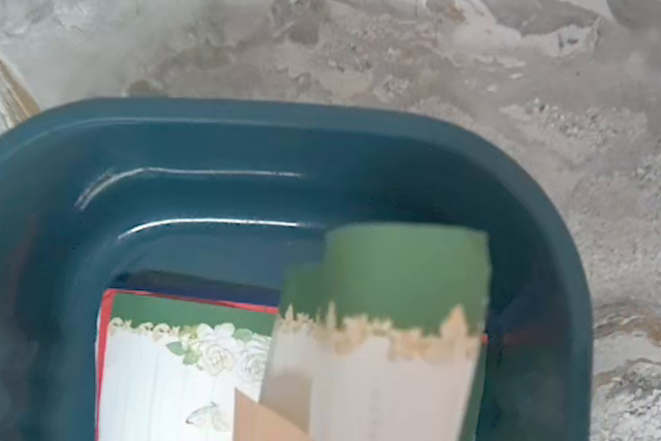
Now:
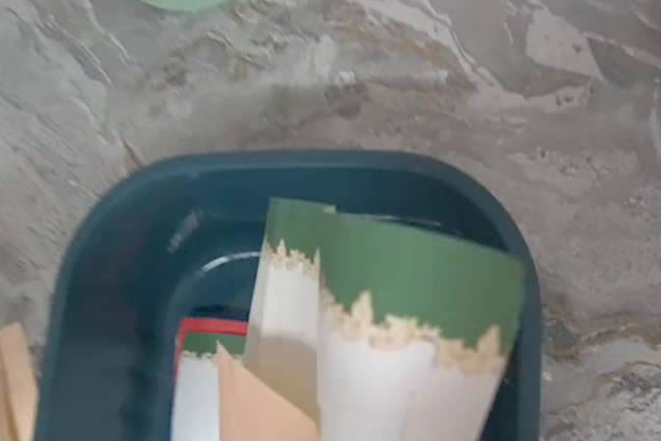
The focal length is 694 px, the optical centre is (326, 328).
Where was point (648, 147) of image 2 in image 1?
[659, 107]
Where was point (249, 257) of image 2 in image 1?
[178, 223]
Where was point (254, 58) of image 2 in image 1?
out of view
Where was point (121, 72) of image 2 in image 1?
out of view
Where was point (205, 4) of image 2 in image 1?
out of view
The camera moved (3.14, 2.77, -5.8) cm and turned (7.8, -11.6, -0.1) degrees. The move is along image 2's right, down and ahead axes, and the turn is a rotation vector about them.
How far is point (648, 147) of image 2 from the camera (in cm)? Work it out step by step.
Match in image 1: (659, 107)
Lens distortion: small, but non-square pixels can throw off triangulation
Depth by eye: about 26.9 cm
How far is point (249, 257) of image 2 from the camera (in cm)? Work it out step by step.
Match in image 1: (178, 223)
Lens distortion: small, but non-square pixels can throw off triangulation
Depth by eye: about 29.6 cm
